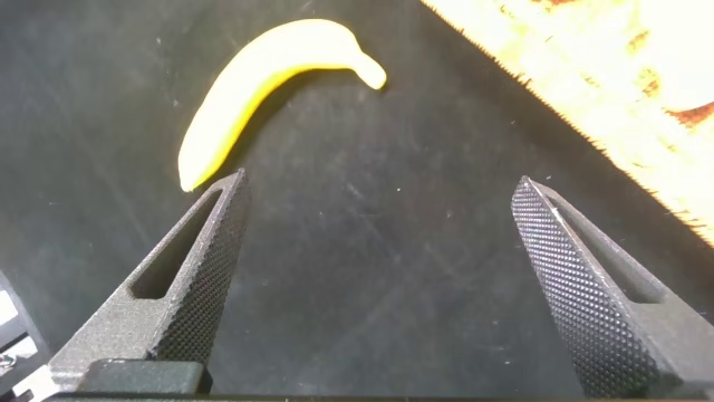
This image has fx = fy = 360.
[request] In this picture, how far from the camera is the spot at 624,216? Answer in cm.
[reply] Estimated at 24.0 cm.
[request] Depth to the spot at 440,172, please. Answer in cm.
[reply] The camera is 26.9 cm from the spot at 440,172.
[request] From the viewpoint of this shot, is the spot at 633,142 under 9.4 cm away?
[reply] Nope
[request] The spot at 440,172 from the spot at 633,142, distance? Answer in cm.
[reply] It comes to 11.6 cm.
